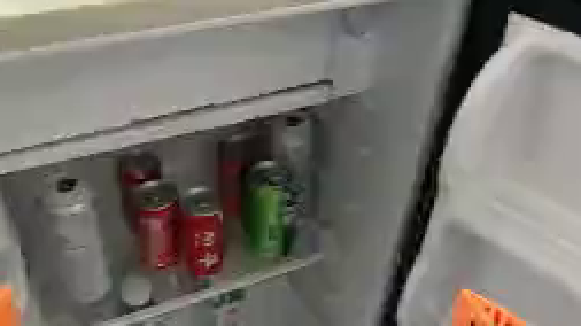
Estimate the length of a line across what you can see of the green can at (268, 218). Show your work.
Real size ≈ 12.3 cm
Edges: (268, 161), (268, 258)
Apparent size = 258 - 161 = 97 px
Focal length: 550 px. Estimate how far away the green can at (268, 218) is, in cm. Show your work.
Distance from the camera = focal length * real size / apparent size = 550 * 12.3 / 97 = 69.7 cm
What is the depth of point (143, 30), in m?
0.351
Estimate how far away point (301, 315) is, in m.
0.852
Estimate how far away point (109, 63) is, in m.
0.442
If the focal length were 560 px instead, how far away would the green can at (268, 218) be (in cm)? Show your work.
Distance from the camera = focal length * real size / apparent size = 560 * 12.3 / 97 = 71.0 cm
